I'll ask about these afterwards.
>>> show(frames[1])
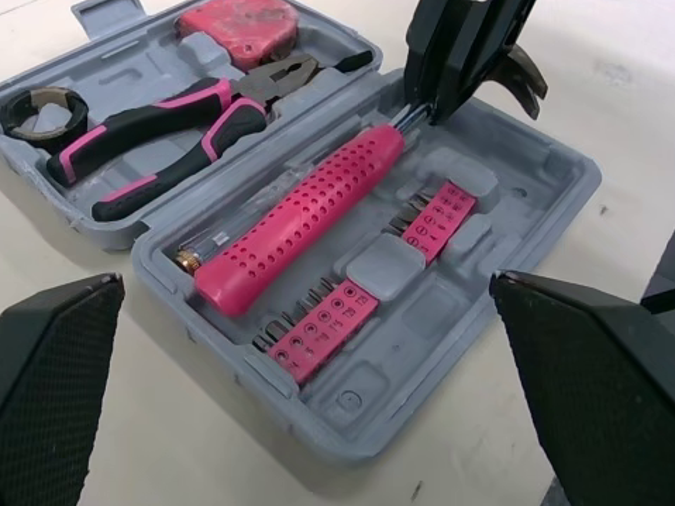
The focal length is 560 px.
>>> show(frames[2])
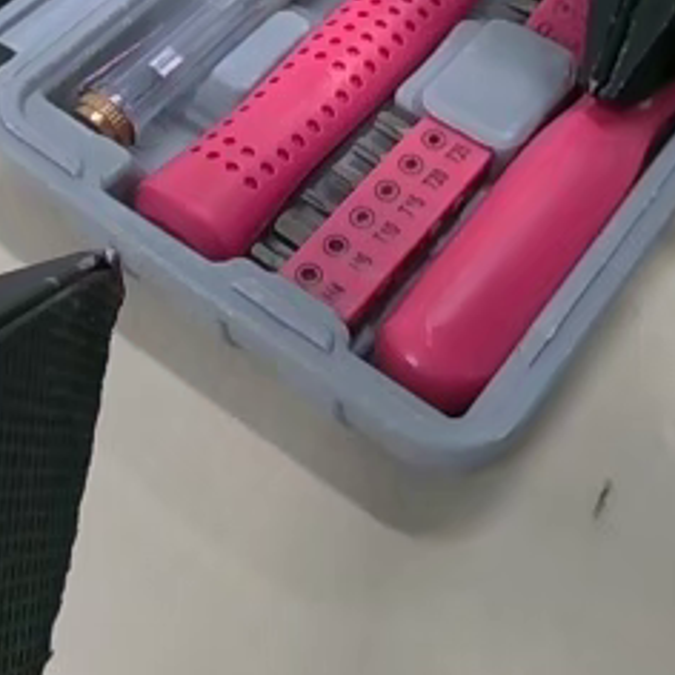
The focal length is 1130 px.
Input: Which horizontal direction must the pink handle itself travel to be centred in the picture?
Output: left
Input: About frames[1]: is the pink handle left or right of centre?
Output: left
